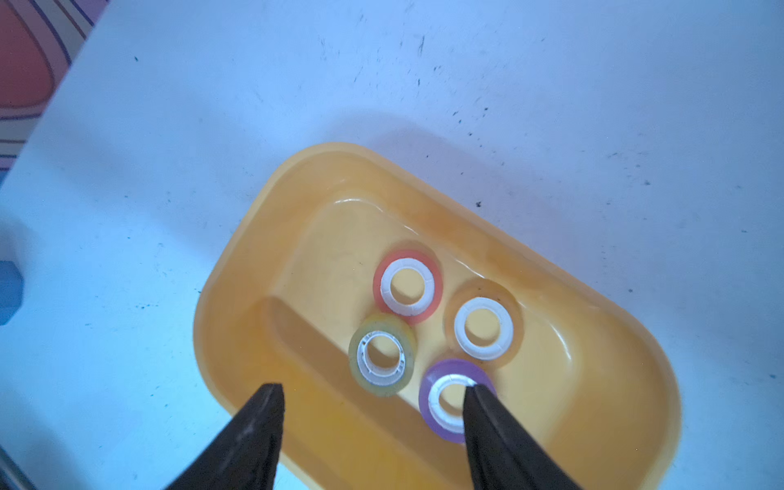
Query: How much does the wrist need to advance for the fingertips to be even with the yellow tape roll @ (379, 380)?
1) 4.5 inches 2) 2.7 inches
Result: 2)
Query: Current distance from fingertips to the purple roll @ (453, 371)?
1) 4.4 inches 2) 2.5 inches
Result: 1)
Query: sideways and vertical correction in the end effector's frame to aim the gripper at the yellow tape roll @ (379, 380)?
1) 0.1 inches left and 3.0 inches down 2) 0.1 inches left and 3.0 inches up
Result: 1)
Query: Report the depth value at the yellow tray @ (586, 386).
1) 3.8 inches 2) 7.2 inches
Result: 2)
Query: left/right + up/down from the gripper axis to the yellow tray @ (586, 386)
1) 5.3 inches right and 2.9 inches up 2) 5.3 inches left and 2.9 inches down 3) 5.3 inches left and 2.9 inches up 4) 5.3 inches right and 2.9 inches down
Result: 4)
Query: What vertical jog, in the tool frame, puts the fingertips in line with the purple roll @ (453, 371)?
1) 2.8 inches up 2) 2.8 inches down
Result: 2)
